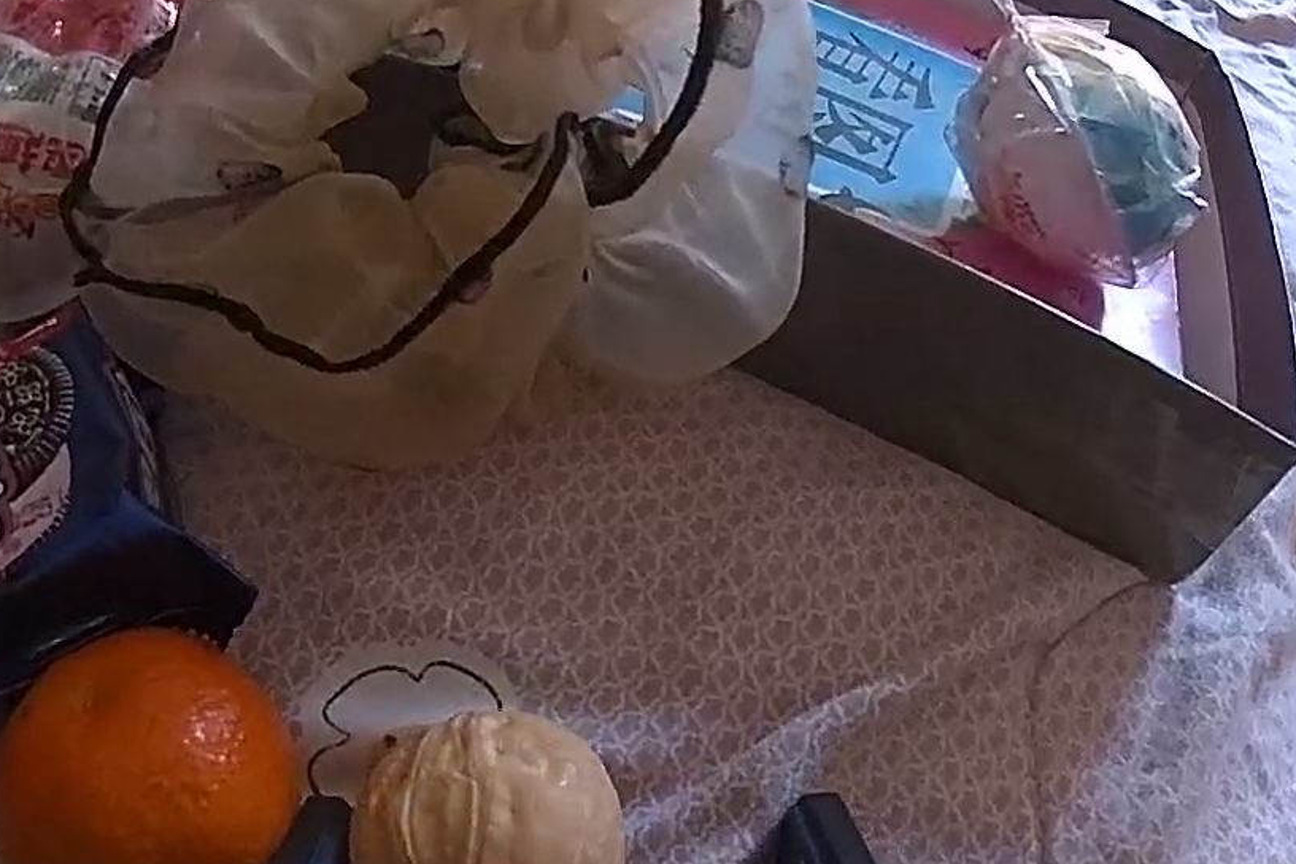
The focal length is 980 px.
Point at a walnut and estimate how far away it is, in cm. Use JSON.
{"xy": [489, 847], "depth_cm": 9.9}
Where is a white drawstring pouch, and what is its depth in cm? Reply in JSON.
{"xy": [428, 158], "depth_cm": 12.9}
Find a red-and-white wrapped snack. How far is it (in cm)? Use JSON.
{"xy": [34, 123], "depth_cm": 12.2}
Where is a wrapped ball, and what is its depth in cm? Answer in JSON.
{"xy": [1077, 158], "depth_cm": 14.7}
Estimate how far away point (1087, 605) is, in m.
0.146
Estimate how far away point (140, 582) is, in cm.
10.9
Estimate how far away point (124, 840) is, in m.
0.093
